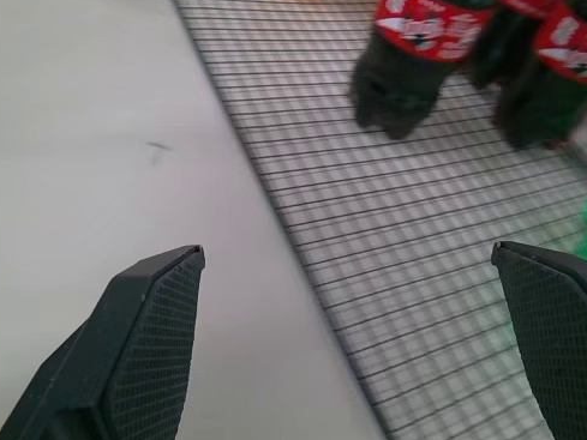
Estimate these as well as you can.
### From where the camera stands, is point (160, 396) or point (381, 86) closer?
Point (160, 396).

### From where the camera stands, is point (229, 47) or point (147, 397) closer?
Point (147, 397).

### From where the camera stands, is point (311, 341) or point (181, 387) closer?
Point (181, 387).

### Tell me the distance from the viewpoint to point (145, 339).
6.9 centimeters.

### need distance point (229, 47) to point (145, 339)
30.8 centimeters.

